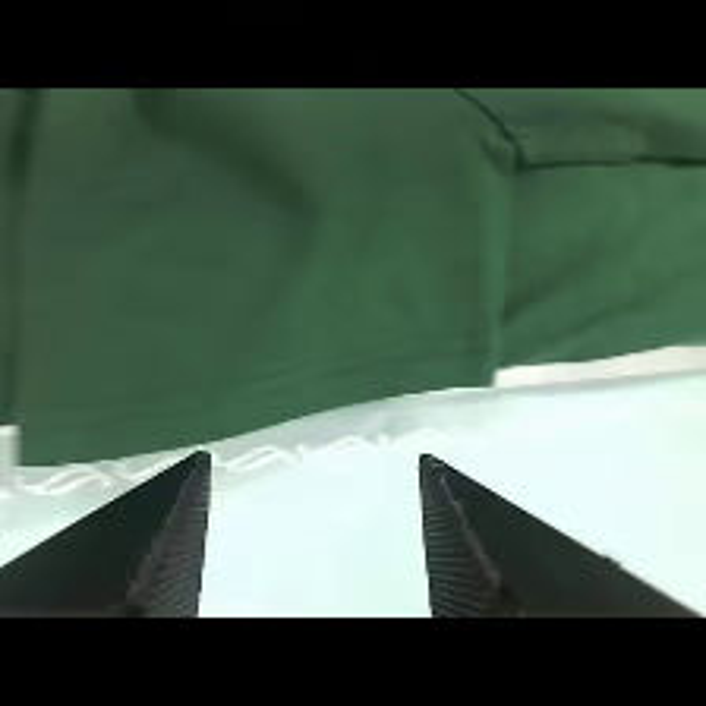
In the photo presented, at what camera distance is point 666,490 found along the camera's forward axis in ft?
1.18

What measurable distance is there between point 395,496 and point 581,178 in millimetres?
160

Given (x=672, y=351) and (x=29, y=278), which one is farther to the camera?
(x=672, y=351)

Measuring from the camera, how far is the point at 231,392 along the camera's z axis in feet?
0.93

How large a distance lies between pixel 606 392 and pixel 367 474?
12.1 centimetres

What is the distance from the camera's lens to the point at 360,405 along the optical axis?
1.007ft

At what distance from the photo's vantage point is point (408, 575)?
1.039 ft

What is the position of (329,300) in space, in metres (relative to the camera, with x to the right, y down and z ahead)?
(0.000, -0.025, 0.292)

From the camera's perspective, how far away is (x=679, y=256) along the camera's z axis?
352 mm

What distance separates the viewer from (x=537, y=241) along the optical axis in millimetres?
326

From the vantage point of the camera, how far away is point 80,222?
0.864ft

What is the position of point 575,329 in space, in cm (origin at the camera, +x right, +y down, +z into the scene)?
(10.9, -1.6, 33.4)

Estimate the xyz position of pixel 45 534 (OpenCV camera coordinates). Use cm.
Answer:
(-10.1, 6.0, 26.9)

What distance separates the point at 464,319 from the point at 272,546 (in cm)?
12.1

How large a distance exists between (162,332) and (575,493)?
0.20 metres

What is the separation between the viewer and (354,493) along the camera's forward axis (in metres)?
0.31

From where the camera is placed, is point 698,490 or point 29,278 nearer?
point 29,278

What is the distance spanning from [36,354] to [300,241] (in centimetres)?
10.4

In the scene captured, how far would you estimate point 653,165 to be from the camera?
13.54 inches

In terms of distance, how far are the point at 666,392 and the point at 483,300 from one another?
0.359ft
